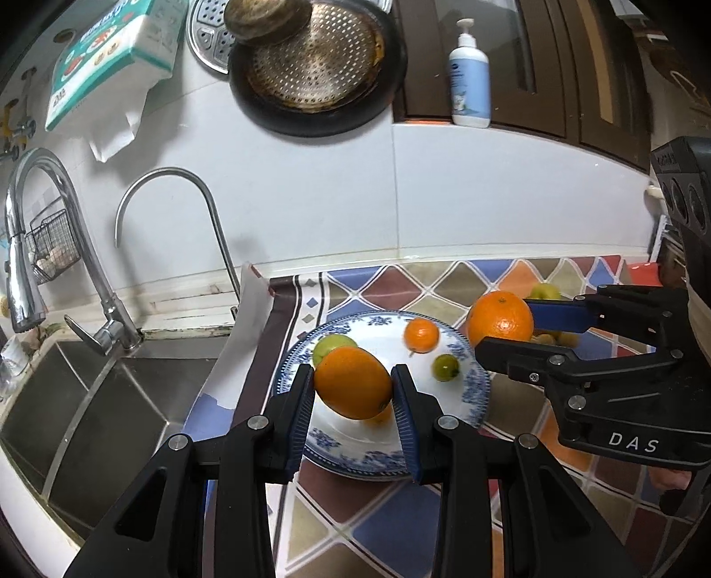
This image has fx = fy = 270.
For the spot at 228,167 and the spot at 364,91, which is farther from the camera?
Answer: the spot at 228,167
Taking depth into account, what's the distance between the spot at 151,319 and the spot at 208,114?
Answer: 379 mm
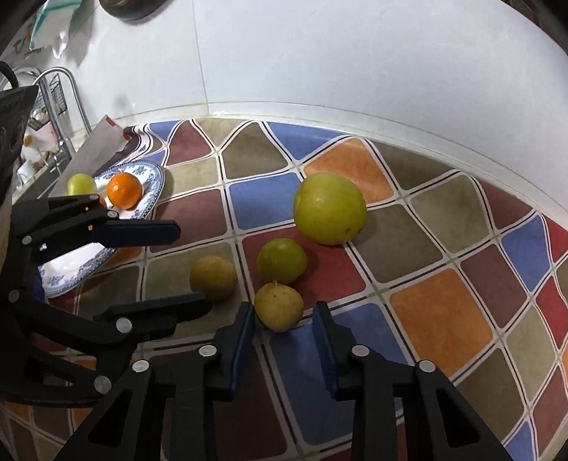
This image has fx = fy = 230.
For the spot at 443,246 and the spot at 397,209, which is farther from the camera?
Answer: the spot at 397,209
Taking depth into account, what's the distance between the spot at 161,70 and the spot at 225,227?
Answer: 286 mm
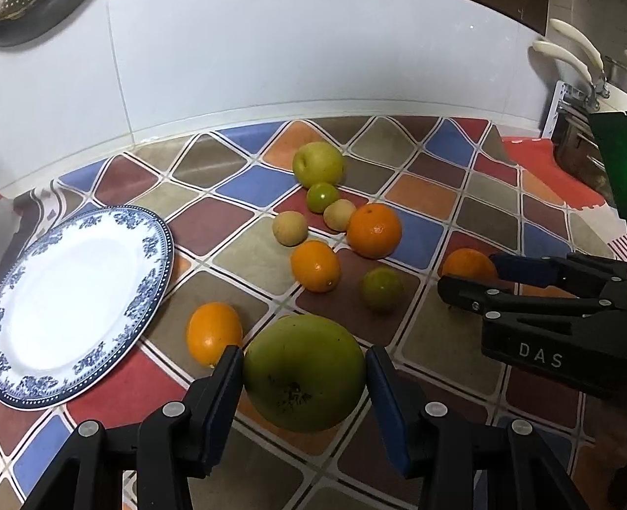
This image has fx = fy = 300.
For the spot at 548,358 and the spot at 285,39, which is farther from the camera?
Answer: the spot at 285,39
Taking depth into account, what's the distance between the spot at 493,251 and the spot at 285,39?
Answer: 318 mm
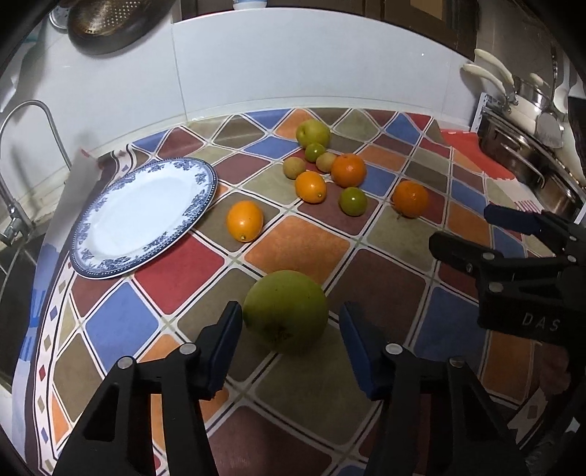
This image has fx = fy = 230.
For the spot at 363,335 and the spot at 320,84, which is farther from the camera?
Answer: the spot at 320,84
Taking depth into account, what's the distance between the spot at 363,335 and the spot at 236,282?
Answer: 114 mm
